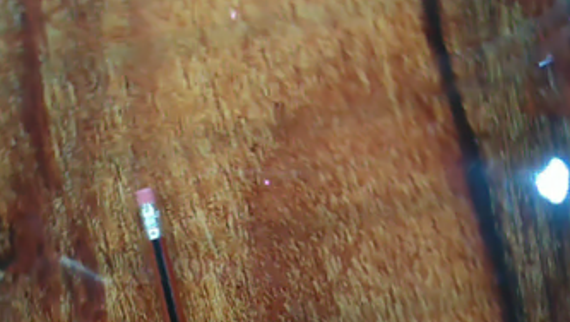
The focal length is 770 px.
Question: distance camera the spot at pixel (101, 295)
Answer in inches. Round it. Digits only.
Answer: 12

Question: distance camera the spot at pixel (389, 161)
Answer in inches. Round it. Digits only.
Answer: 12

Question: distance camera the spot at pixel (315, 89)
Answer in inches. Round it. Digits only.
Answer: 12

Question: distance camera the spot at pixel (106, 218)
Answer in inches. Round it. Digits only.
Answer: 12

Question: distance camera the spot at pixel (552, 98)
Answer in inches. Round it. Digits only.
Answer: 12

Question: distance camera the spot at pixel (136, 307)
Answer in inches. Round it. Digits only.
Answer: 12

